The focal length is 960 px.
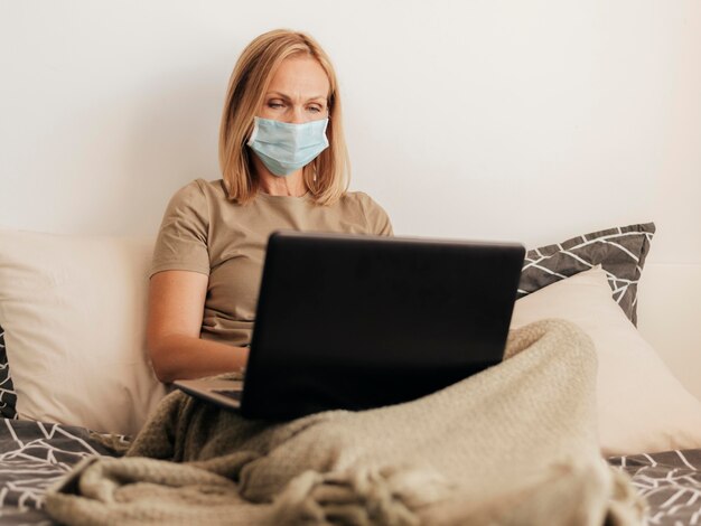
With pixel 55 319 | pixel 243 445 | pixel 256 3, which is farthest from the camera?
pixel 256 3

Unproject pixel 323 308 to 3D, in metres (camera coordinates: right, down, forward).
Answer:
(-0.03, 0.05, 1.10)

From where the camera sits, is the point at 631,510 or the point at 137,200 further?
the point at 137,200

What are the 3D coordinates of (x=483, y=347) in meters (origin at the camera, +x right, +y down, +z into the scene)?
(0.17, 0.11, 1.26)

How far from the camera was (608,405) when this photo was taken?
1.71m

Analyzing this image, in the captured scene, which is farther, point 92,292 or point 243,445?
point 92,292

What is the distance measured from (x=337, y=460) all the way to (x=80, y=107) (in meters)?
1.26

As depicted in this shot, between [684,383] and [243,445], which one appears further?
[684,383]

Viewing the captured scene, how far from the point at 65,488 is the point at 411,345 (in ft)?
1.49

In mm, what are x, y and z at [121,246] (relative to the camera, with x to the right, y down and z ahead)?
(-452, -32, 1893)

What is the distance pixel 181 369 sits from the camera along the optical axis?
5.46 ft

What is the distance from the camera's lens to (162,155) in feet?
6.84

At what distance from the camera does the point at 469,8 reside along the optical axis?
2.17m

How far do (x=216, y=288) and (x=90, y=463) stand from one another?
70cm

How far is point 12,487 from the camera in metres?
1.30

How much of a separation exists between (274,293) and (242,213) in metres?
0.87

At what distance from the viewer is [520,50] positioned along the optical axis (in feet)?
7.22

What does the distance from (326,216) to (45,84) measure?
26.0 inches

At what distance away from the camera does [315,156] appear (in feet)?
6.47

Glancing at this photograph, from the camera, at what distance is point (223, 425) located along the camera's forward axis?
51.0 inches

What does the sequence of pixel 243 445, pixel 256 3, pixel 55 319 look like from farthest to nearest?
pixel 256 3
pixel 55 319
pixel 243 445

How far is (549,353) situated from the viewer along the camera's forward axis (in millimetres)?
1330

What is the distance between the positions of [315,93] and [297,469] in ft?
3.41
